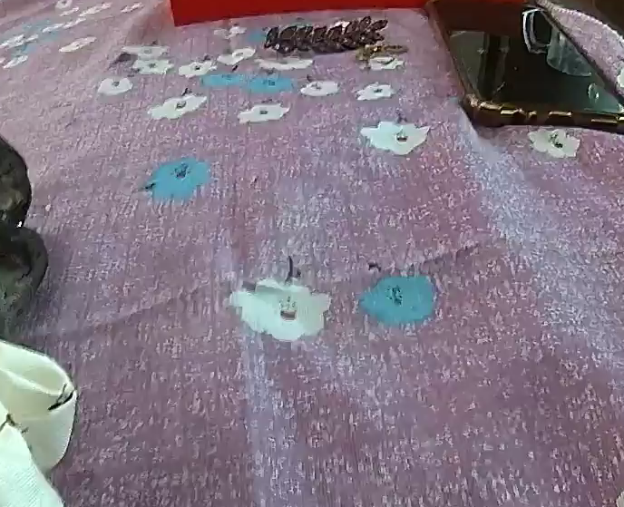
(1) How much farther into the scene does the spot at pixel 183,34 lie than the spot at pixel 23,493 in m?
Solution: Approximately 0.256m
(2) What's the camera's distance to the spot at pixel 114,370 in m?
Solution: Approximately 0.142m
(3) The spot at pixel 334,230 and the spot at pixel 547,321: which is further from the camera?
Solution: The spot at pixel 334,230
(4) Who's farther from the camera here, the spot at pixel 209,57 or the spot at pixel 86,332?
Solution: The spot at pixel 209,57
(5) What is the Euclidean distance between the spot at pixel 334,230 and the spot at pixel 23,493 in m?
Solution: Approximately 0.119m
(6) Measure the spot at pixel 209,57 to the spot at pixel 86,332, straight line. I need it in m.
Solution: Approximately 0.194m
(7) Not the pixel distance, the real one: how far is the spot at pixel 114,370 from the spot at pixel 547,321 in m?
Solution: Approximately 0.118m
